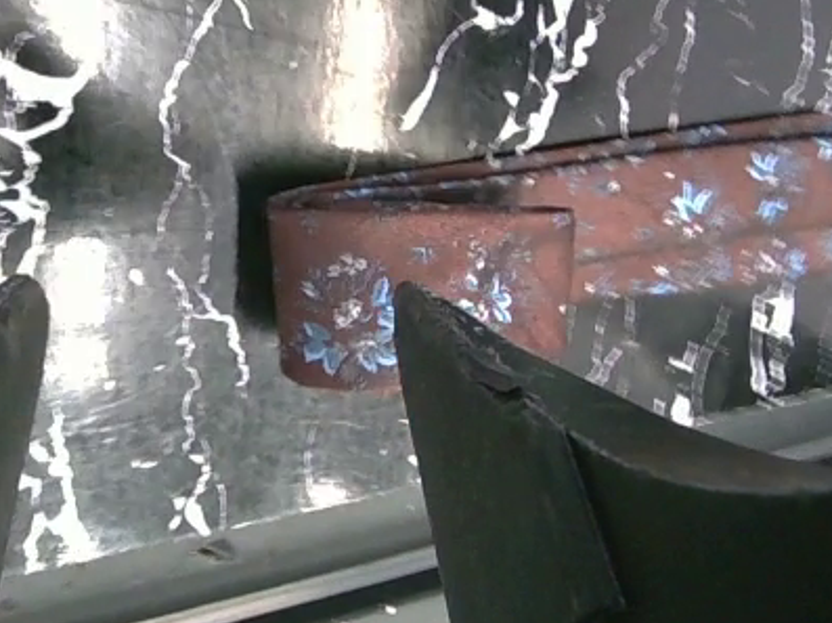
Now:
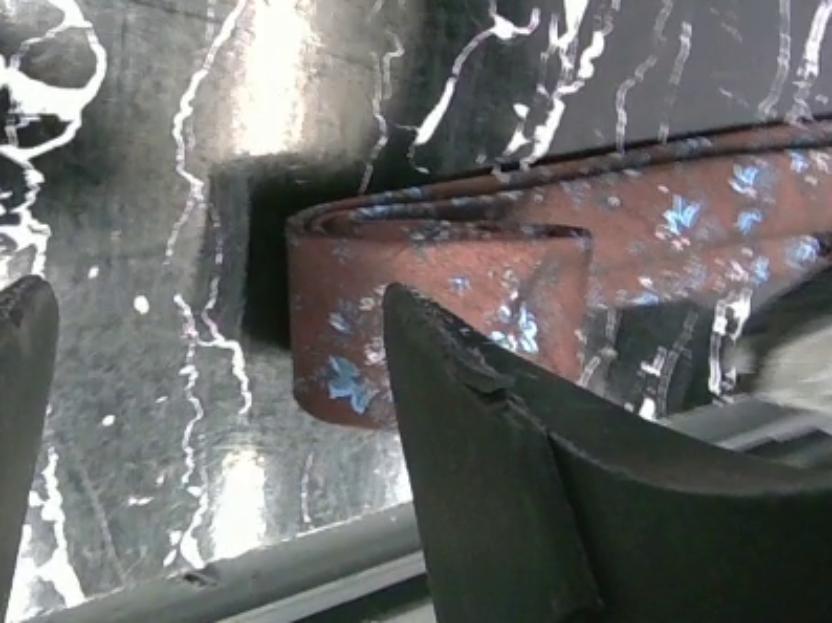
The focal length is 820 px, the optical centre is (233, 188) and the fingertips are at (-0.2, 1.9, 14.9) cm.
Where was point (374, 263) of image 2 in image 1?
[340, 232]
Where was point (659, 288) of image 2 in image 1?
[676, 278]
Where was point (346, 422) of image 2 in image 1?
[320, 385]
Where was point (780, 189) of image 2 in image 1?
[808, 178]
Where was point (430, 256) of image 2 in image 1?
[393, 226]
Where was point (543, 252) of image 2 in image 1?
[513, 225]
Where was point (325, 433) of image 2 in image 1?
[326, 410]
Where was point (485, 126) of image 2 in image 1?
[474, 114]
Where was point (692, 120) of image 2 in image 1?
[706, 109]
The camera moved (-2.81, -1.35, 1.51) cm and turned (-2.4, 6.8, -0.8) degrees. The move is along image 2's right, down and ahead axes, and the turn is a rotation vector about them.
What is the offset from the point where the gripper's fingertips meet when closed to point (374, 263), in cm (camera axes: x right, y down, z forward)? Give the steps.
Same point in image 1: (340, 232)
Lens distortion: small
With the camera's turn undone = (340, 232) rotated by (2.4, -6.8, 0.8) degrees = (242, 198)
Parallax in x = 242 - 374 = -132 px
Pixels from centre = 242 - 233 = 9 px
Depth = (focal length * move right - pixels from centre * move ahead) / parallax = (820 * (-2.81) - 9 * 1.51) / (-132) = (-2304.2 - 13.59) / (-132) = -2317.79 / (-132) = 17.6 cm
Right of the camera = (x - centre x) * depth / focal length = (374 - 233) * 17.6 / 820 = 3.0 cm
Down from the camera = (y - centre y) * depth / focal length = (263 - 188) * 17.6 / 820 = 1.6 cm
From the fingertips = (right, down, depth) - fingertips = (3.0, 1.6, 17.6) - (-0.2, 1.9, 14.9) = (3.2, -0.3, 2.7) cm
Between the fingers? no
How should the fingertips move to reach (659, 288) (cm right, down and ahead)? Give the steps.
Same point in image 1: (676, 278)
Lens distortion: small
With the camera's turn undone = (676, 278) rotated by (2.4, -6.8, 0.8) degrees = (555, 245)
Parallax in x = 555 - 659 = -104 px
Pixels from centre = 555 - 233 = 322 px
Depth = (focal length * move right - pixels from centre * move ahead) / parallax = (820 * (-2.81) - 322 * 1.51) / (-104) = (-2304.2 - 486.22) / (-104) = -2790.42 / (-104) = 26.8 cm
Right of the camera = (x - centre x) * depth / focal length = (659 - 233) * 26.8 / 820 = 13.9 cm
Down from the camera = (y - centre y) * depth / focal length = (288 - 188) * 26.8 / 820 = 3.3 cm
From the fingertips = (right, down, depth) - fingertips = (13.9, 3.3, 26.8) - (-0.2, 1.9, 14.9) = (14.1, 1.4, 11.9) cm
Between the fingers? no
